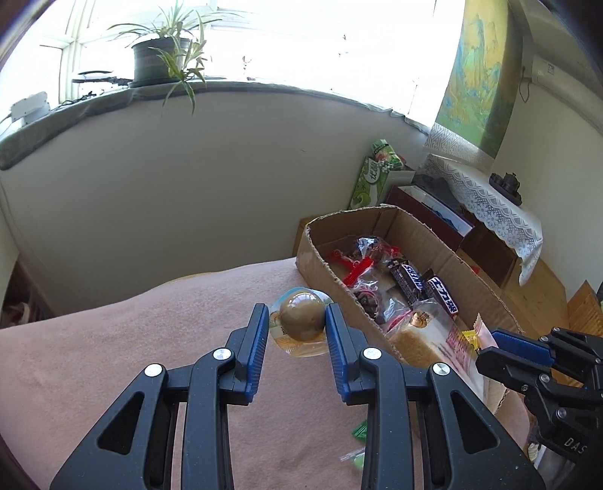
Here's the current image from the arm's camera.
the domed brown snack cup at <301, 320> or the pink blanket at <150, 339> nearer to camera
the domed brown snack cup

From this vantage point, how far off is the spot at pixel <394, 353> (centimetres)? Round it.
around 14 cm

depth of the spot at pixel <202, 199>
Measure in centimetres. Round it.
around 57 cm

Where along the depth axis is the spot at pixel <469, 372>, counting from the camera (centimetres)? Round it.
around 13 cm

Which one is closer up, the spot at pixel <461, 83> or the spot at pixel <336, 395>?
the spot at pixel <336, 395>

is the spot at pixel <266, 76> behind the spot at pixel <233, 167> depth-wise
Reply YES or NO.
YES

